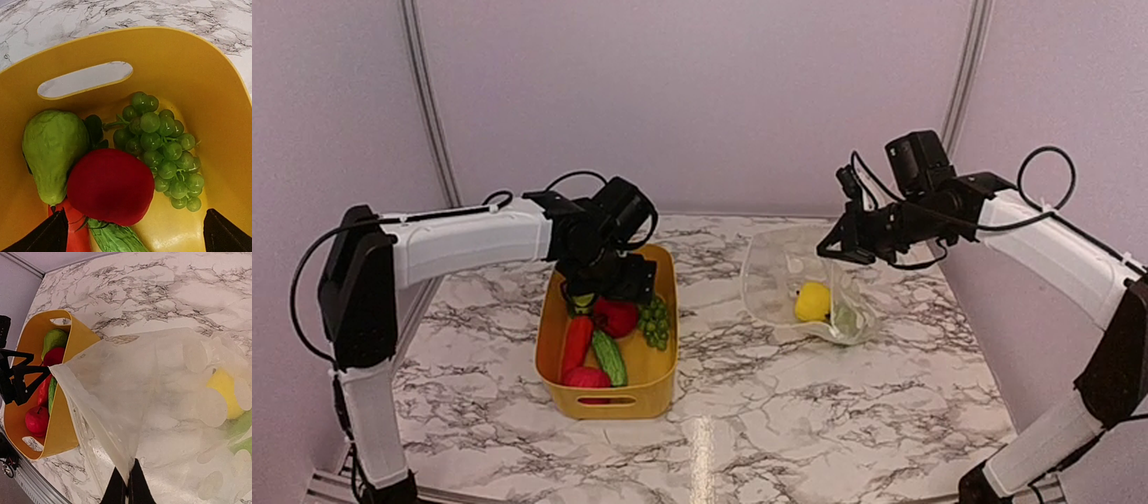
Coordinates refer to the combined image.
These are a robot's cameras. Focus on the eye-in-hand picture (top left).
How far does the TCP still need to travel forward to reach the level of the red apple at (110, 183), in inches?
1.4 in.

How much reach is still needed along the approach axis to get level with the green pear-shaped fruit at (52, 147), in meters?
0.056 m.

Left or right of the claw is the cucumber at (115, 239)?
Left.

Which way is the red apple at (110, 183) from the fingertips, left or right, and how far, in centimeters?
Left by 1.8 cm.

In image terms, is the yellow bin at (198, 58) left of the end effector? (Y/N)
N.

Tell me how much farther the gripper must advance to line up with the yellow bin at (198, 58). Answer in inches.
2.4 in.

